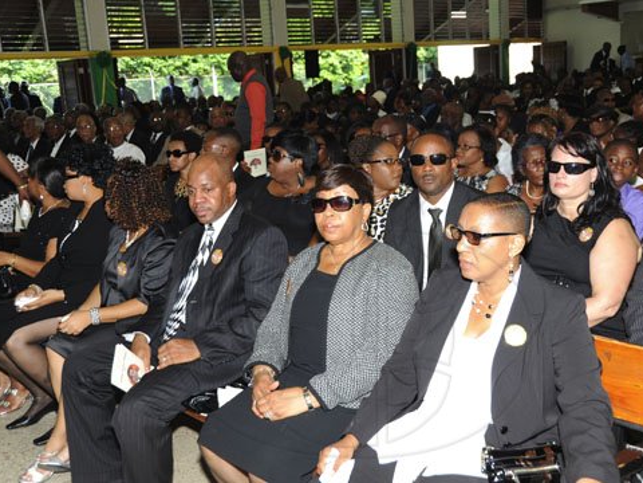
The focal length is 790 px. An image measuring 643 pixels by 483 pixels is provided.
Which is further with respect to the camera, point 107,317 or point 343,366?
point 107,317

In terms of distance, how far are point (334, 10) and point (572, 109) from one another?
1301 centimetres

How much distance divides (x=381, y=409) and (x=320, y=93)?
1242 cm

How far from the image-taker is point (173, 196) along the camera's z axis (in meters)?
6.12

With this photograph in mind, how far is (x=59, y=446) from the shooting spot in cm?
426

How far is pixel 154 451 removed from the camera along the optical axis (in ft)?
11.3

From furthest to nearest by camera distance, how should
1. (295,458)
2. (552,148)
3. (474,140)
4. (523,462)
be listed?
(474,140), (552,148), (295,458), (523,462)

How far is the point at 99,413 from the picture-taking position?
3.98 meters

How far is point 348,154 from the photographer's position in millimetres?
5661

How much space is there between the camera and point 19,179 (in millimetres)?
5792

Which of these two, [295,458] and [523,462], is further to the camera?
[295,458]

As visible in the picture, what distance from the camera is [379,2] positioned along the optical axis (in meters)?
21.9

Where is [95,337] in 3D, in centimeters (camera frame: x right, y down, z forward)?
(-117, 50, 415)

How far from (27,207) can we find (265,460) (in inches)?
172

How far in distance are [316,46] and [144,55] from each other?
460cm

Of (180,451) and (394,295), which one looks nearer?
(394,295)

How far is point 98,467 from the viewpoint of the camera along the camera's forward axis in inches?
155

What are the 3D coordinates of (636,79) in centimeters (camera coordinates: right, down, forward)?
(635, -325, 1580)

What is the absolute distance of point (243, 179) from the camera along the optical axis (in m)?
6.18

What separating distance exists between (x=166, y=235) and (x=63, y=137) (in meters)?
5.86

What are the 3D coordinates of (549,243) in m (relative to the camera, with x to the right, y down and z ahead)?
(1.00, 0.01, 3.45)

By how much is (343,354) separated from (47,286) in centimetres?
248

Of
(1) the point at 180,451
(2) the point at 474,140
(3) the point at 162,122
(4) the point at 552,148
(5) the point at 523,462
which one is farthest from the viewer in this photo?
(3) the point at 162,122
